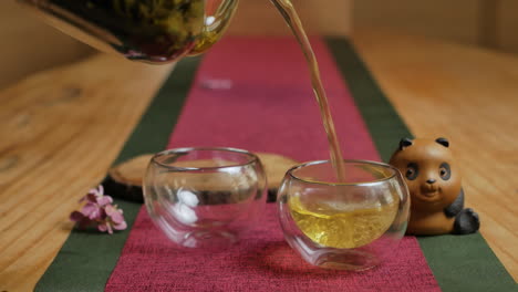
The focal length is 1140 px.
Please tell me the depth of the point at [292, 207] as seen from the camera. Use centimeters.
~62.2 centimeters

So how far away from us is the wooden slice coaster near [138, 166] in this picture? Use centimeters.
~79.1 centimeters

How far back from the lens is the double-walled glass cup near [343, 212]? Use centimeters.
~60.7 centimeters

The wooden slice coaster near [138, 166] is how far from the double-walled glass cup near [343, 212]? Use centimeters.
~22.5 centimeters

What depth would a depth sensor at the camera report for the panda figurine? Use centimeters.
~66.3 centimeters

Depth order question: does the point at [41, 187] come after the point at [7, 238] going away from the camera? (Y/N)
Y

distance camera the pink flower
Use centimeters.
~69.3 centimeters

Give an estimate of the distance between the panda figurine near [434, 188] and the pink flower near [99, 212]. Use centimeters.
~20.1 centimeters

